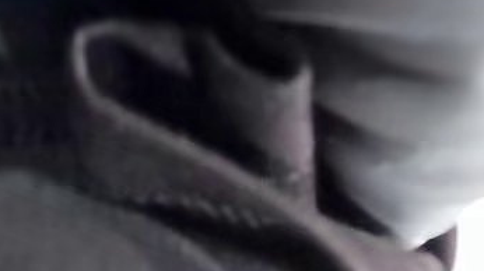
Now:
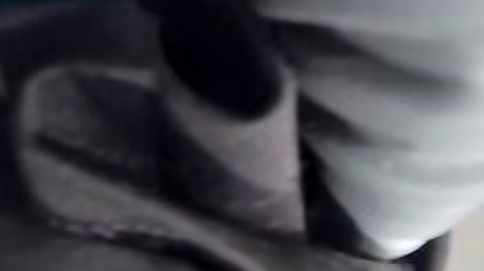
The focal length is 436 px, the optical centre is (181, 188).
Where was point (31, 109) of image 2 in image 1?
moved
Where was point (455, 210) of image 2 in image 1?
on the gripper
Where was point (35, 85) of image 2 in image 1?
moved
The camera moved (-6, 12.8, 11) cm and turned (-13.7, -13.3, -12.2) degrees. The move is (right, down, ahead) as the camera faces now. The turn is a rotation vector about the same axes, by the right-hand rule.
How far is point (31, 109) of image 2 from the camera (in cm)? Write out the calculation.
In image 1: it moved, so can't triangulate
Depth ≈ 6.7 cm
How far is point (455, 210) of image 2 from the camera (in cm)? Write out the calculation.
In image 1: it moves with the camera, so can't triangulate
Depth ≈ 8.0 cm
